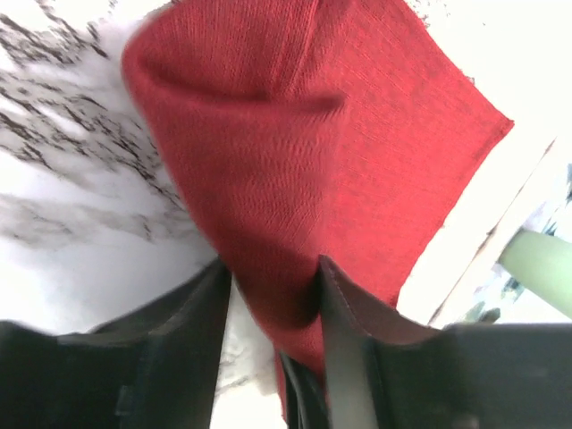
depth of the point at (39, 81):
8cm
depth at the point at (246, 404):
23cm
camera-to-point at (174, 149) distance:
10cm
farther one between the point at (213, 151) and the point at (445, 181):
the point at (445, 181)
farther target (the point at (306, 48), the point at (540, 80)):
the point at (540, 80)
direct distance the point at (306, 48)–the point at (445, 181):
16cm
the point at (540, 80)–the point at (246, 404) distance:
31cm
